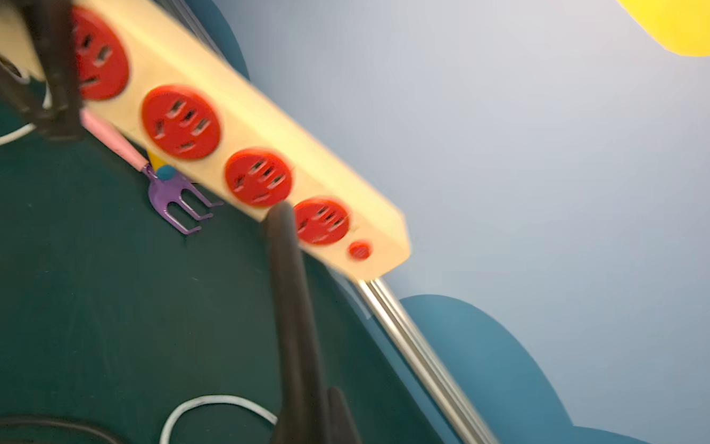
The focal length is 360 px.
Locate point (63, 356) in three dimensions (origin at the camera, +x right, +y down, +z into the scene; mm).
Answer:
(-270, 116, 299)

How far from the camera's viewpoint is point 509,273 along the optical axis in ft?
1.687

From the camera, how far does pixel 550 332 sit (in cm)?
50.8

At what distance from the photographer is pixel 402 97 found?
51.8cm

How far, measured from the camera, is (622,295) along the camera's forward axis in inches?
18.20

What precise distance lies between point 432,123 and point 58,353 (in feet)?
1.624

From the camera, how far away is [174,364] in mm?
367

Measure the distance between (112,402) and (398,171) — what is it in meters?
0.437

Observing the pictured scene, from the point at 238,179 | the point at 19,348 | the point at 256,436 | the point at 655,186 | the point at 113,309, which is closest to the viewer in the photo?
the point at 238,179

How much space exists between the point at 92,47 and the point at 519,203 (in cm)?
47.6

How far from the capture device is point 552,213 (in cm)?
47.4

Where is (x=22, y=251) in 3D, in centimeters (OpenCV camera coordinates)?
(-33.2, 2.8, 31.5)

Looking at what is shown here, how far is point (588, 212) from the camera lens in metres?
0.458

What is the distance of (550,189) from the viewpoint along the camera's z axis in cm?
46.9

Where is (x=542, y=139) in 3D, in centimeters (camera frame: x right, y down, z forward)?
(21.8, -9.2, 45.9)

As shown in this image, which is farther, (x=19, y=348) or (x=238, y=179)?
(x=19, y=348)

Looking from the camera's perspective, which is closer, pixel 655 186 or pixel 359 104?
pixel 655 186

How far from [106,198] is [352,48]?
391mm

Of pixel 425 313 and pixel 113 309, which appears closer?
pixel 113 309

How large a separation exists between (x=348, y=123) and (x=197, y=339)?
0.360 m

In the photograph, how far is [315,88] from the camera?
22.44 inches

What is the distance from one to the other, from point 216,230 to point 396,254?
1.169 feet

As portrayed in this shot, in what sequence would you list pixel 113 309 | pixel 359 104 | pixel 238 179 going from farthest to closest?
pixel 359 104
pixel 113 309
pixel 238 179
